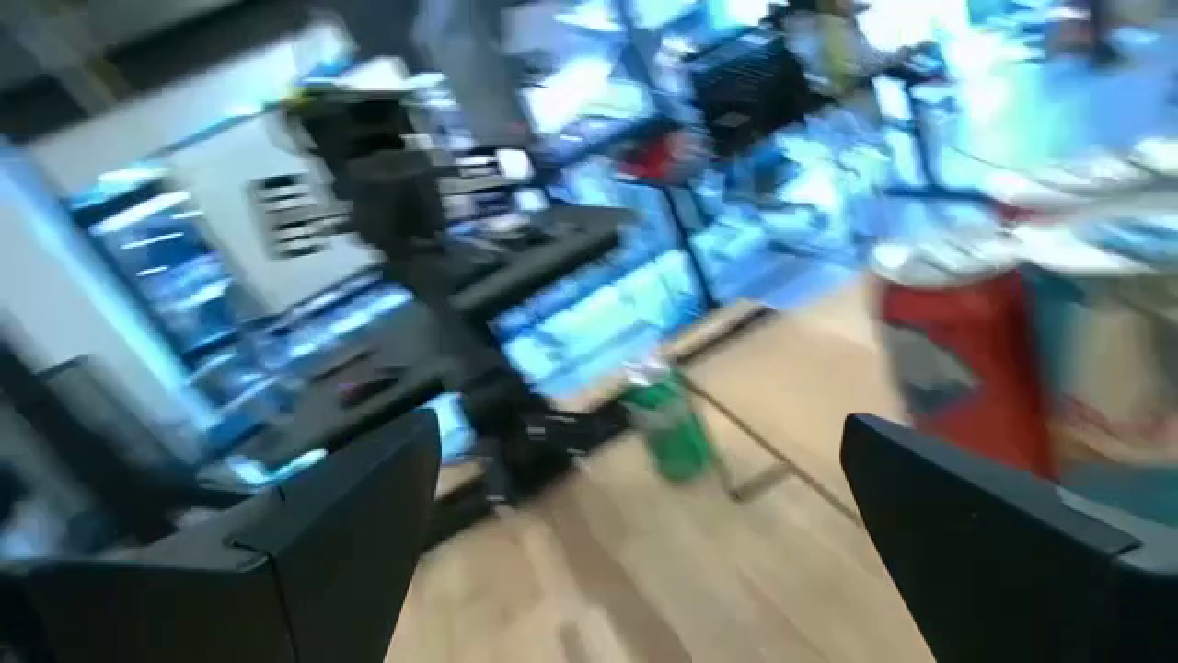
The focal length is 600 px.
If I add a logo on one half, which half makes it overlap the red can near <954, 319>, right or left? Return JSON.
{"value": "right"}
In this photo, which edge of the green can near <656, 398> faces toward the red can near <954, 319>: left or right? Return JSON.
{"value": "right"}
